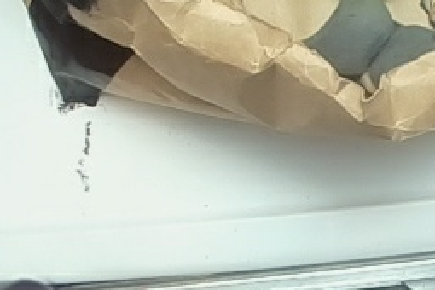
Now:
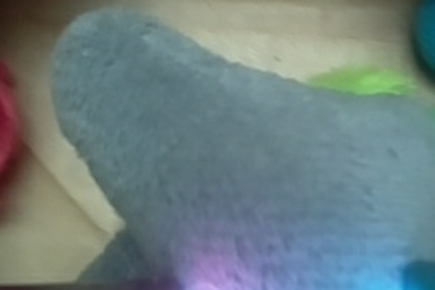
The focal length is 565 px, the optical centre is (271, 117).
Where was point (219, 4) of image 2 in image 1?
out of view
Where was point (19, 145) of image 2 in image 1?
out of view
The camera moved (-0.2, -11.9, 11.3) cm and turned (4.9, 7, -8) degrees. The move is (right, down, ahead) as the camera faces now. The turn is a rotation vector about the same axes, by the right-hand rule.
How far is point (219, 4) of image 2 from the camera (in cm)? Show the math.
In image 1: out of view, so can't triangulate
Estimated depth ≈ 19.9 cm
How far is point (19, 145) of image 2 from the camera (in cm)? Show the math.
In image 1: out of view, so can't triangulate
Estimated depth ≈ 18.5 cm
